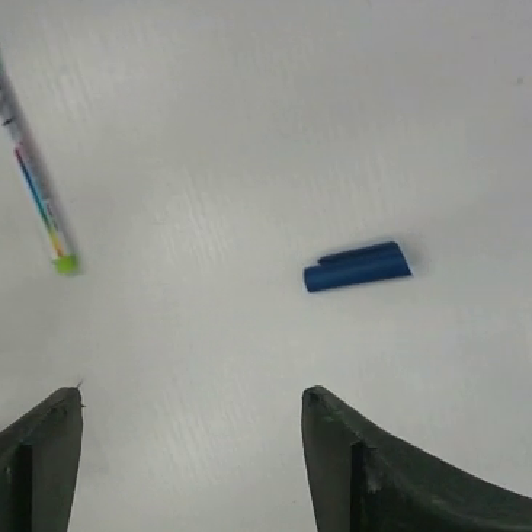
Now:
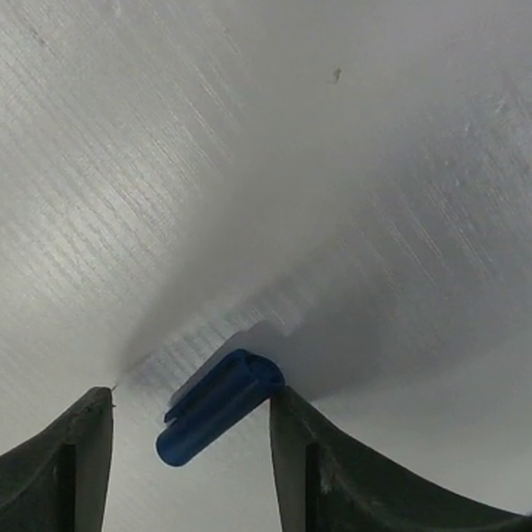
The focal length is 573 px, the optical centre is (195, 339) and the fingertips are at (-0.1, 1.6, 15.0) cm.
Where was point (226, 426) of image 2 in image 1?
[363, 279]
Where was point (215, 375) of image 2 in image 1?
[369, 250]
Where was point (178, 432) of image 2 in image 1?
[326, 269]
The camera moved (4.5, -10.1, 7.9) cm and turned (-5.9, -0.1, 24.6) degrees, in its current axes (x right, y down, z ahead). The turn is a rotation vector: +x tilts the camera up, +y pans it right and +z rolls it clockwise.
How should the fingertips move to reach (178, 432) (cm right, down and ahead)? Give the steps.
Same point in image 1: (326, 269)
Lens distortion: small
Without the rotation = (326, 269) rotated by (5.9, 0.1, -24.6) degrees = (275, 160)
Disparity in y = 160 − 432 = -272 px
Pixels from centre = 160 − 339 = -179 px
Depth = (focal length × move down − pixels from centre × move ahead) ÷ disparity = (573 × (-10.1) − (-179) × 7.9) ÷ (-272) = (-5787.3 − (-1414.1)) ÷ (-272) = -4373.2 ÷ (-272) = 16.1 cm
Right of the camera = (x − centre x) × depth ÷ focal length = (178 − 195) × 16.1 ÷ 573 = -0.5 cm
Down from the camera = (y − centre y) × depth ÷ focal length = (432 − 339) × 16.1 ÷ 573 = 2.6 cm
Offset = (right, down, depth) − fingertips = (-0.5, 2.6, 16.1) − (-0.1, 1.6, 15.0) = (-0.4, 1.0, 1.1) cm
Would the fingertips close on that exact spot? maybe
